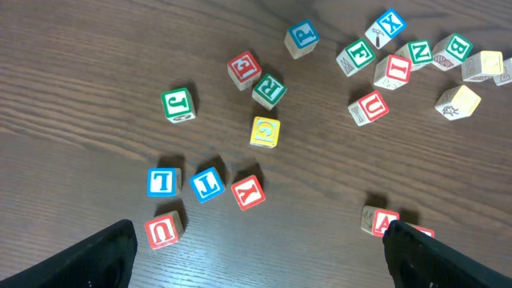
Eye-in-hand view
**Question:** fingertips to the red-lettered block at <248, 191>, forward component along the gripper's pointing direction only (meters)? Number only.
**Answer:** 0.163

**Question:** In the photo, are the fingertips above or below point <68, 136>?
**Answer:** below

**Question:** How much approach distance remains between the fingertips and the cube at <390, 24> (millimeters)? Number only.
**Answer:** 281

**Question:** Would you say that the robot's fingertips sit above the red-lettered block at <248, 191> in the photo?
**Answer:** no

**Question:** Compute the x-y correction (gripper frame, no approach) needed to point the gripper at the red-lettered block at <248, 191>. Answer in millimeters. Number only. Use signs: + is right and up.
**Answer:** -10, -101

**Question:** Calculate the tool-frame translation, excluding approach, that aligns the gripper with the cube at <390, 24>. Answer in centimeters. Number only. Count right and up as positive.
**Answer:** +16.4, +6.5

